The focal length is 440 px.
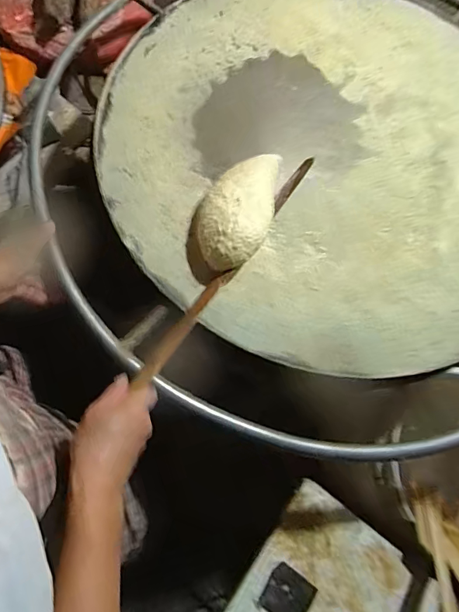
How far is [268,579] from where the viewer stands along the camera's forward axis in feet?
2.19

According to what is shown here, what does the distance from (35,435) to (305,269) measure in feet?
1.20

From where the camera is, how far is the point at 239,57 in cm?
63.6

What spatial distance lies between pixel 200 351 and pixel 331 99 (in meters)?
0.49

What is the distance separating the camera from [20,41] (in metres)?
0.73

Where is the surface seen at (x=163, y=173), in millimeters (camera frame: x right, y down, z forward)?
(-95, -185, 564)

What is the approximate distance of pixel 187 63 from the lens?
2.018ft

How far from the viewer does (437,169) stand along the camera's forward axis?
25.73 inches

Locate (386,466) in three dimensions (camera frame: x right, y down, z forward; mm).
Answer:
(210, 219, 748)

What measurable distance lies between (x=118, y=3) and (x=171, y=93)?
221mm

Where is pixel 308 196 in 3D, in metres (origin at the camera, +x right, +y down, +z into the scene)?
(0.093, -0.154, 0.601)

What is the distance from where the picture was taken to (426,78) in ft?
2.26

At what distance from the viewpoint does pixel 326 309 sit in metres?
0.57

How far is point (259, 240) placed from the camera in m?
0.52

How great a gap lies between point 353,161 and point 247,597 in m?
0.60

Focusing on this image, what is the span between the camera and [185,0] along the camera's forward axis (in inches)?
25.81

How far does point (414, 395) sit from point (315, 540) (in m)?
0.28

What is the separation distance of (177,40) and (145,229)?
31.8 centimetres
